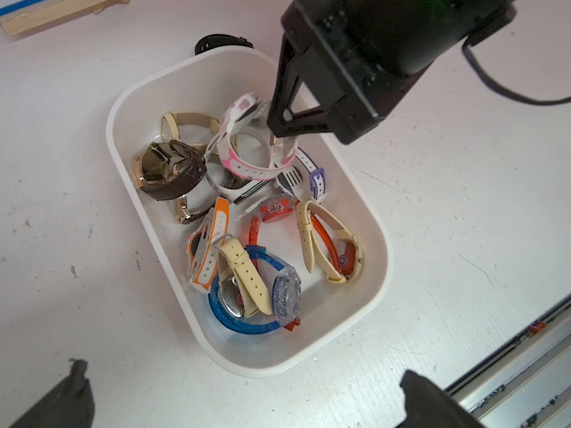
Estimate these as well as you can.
For the metal rail at x=537, y=357 to get to the white storage box at x=377, y=233, it must be dragged across the image to the left.
In image terms, the vertical direction the metal rail at x=537, y=357 must move to reach the white storage box at x=377, y=233 is up.
